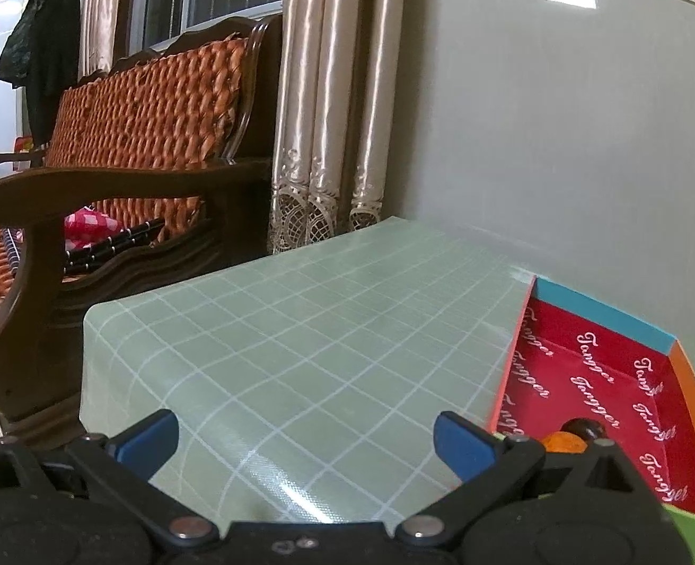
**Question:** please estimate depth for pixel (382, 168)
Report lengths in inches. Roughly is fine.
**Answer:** 26 inches

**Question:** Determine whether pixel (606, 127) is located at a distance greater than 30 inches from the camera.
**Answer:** no

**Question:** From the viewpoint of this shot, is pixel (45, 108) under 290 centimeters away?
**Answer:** yes

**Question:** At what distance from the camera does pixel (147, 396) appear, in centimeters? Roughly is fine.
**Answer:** 23 centimeters

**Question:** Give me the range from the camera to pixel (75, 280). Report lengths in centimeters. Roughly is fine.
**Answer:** 53 centimeters

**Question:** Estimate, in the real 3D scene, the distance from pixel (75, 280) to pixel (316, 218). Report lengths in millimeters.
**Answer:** 419 millimeters

